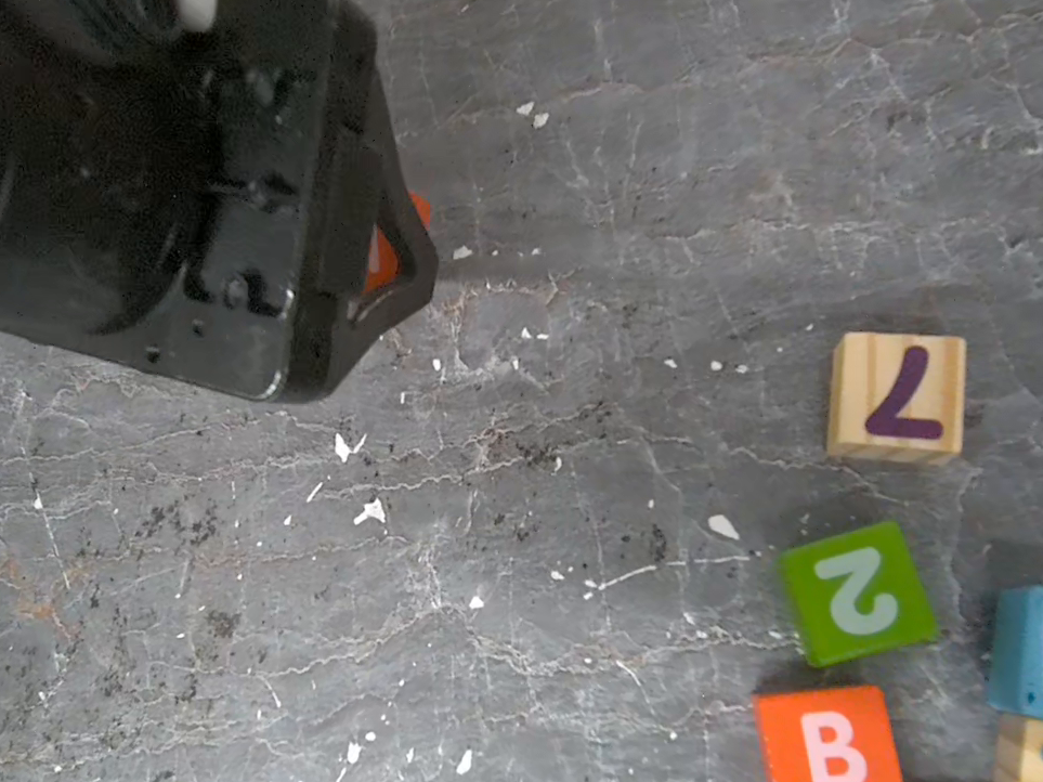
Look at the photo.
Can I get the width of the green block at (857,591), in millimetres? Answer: about 31 mm
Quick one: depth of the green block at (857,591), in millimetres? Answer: about 189 mm
